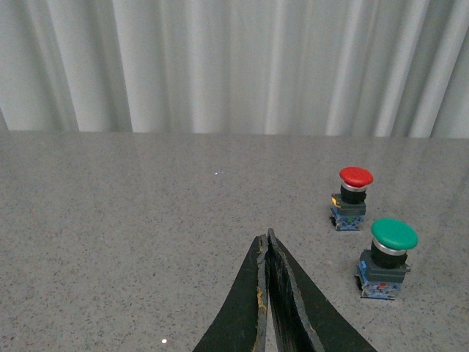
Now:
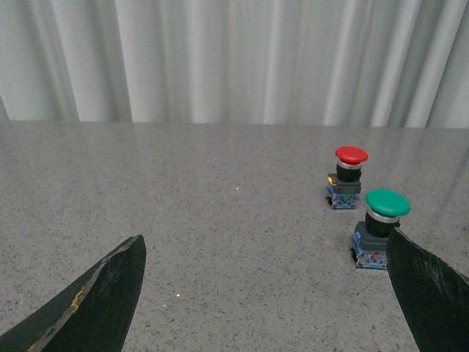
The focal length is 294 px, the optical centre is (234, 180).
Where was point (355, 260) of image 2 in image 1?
[360, 290]
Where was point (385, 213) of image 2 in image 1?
[392, 245]
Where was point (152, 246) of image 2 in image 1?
[152, 272]
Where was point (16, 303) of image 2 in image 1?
[12, 338]
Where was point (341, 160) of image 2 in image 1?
[345, 183]
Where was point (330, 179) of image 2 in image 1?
[334, 200]
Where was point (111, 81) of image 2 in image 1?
[111, 90]
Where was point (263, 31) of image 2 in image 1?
[265, 41]
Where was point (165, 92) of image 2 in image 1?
[166, 101]
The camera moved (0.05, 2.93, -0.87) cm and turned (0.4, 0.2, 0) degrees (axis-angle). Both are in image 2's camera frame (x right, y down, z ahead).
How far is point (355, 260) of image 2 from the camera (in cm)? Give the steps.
Same point in image 1: (360, 290)
Lens distortion: small
Corrected for the turn = (360, 290) rotated by (-0.4, -0.2, 0) degrees = (359, 292)
Disparity in y = 292 - 260 = 32 px
Pixels from centre = 292 - 180 = 112 px
Depth = (focal length × move down - pixels from centre × move ahead) / disparity = (294 × 2.93 - 112 × (-0.87)) / 32 = (861.42 - (-97.44)) / 32 = 958.86 / 32 = 30.0 cm
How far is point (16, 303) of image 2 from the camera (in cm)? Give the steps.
Same point in image 1: (12, 338)
Lens distortion: small
Corrected for the turn = (12, 338) rotated by (-0.4, -0.2, 0) degrees = (10, 341)
Disparity in y = 341 - 303 = 38 px
Pixels from centre = 341 - 180 = 161 px
Depth = (focal length × move down - pixels from centre × move ahead) / disparity = (294 × 2.93 - 161 × (-0.87)) / 38 = (861.42 - (-140.07)) / 38 = 1001.49 / 38 = 26.4 cm
